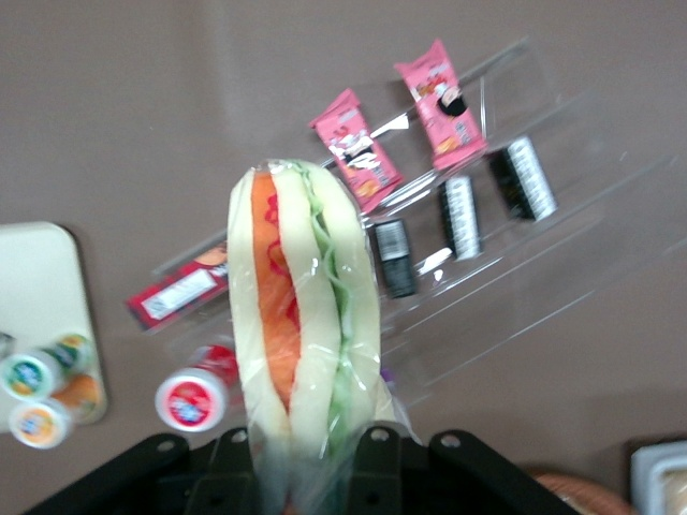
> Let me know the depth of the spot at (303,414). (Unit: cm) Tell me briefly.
The spot at (303,414) has a depth from the camera of 12.1 centimeters.
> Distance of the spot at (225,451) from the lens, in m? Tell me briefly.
The z-distance from the camera to the spot at (225,451) is 0.102 meters.
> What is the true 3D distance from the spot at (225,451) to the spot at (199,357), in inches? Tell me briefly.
Taking depth into account, the spot at (225,451) and the spot at (199,357) are 13.5 inches apart.
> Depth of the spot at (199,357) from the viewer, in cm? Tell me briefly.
From the viewpoint of this photo, the spot at (199,357) is 41.8 centimeters away.
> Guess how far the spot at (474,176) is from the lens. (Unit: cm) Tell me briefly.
Along the camera's viewing axis, the spot at (474,176) is 49.7 centimeters out.
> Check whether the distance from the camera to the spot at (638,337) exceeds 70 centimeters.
No
